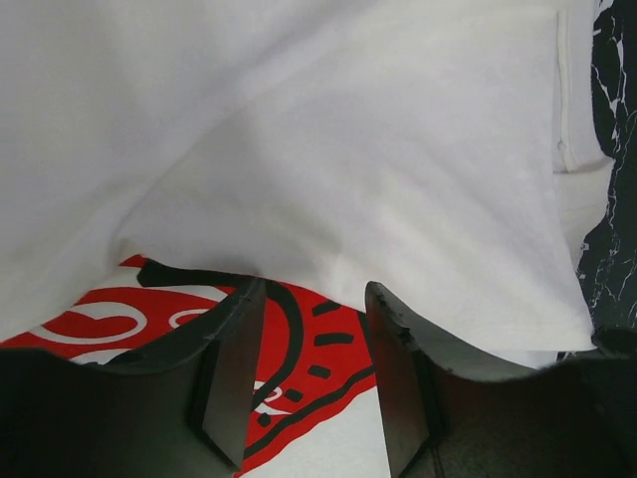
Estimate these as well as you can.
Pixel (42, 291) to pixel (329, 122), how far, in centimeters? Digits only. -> 11.8
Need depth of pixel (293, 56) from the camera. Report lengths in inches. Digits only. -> 5.4
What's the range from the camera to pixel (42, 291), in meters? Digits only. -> 0.125
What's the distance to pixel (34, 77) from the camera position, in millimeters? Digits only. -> 107
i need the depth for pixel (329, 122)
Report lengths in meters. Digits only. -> 0.156
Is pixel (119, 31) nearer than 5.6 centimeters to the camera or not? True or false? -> False
